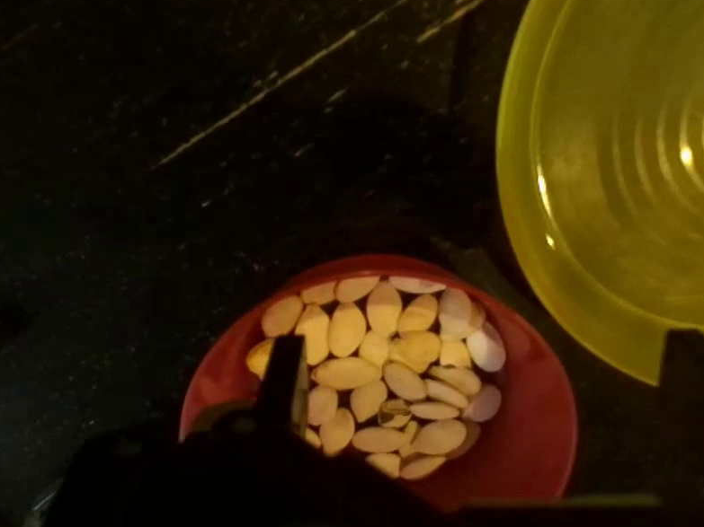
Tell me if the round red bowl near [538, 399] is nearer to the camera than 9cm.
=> no
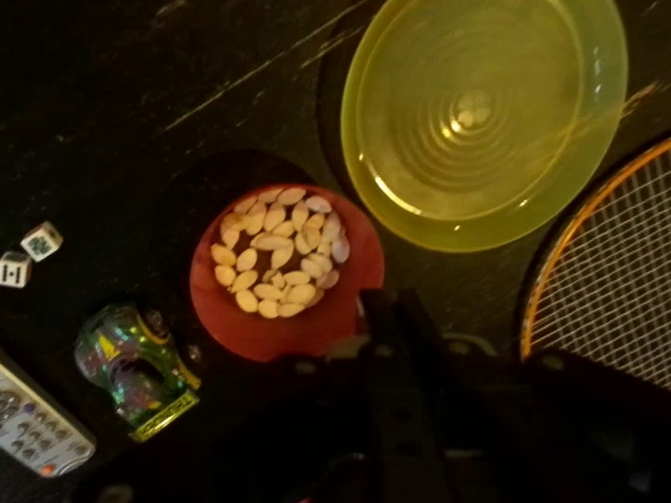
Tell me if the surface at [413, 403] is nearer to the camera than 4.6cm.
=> no
